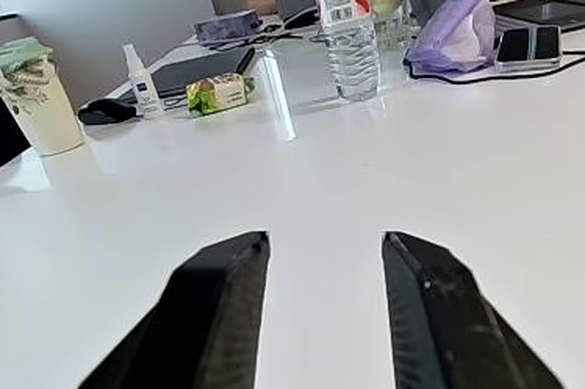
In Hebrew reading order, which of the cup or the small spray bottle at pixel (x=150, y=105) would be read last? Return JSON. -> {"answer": "the cup"}
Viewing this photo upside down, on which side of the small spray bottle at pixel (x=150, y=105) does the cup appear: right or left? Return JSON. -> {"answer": "right"}
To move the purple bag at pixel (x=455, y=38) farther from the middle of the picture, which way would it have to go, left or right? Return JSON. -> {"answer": "right"}
